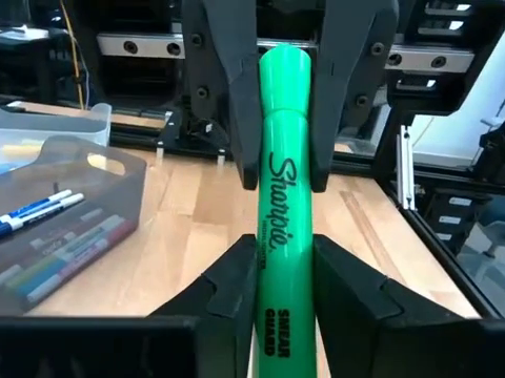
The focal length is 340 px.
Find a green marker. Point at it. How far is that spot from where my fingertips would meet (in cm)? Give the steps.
Where the fingertips would meet: at (285, 251), depth ~ 11.0 cm
Green marker: at (284, 320), depth ~ 9.0 cm
Forward = object depth - fingertip depth = 9.0 - 11.0 = -2.0 cm
Right of the fingertips ~ -0.2 cm
Down from the fingertips ~ 1.5 cm
Straight-line distance = sqrt(forward**2 + right**2 + down**2) = sqrt((-2.0)**2 + (-0.2)**2 + 1.5**2) = 2.5 cm
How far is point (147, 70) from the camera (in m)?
0.18
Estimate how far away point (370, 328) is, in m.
0.06
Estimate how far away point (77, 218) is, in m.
0.30
